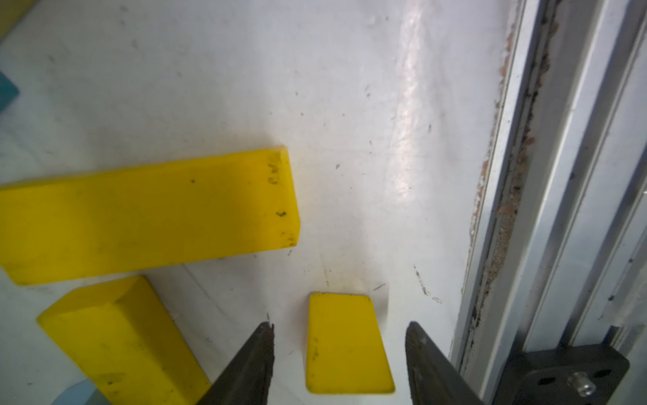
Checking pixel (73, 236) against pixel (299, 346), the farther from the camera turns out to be pixel (299, 346).
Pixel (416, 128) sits 79 millimeters from the camera.
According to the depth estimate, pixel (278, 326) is 107 millimeters from the camera.
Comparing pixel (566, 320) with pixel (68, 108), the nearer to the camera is pixel (68, 108).
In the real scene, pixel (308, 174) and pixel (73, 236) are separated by 72 millimeters, point to point.
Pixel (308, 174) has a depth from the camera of 81 millimeters.
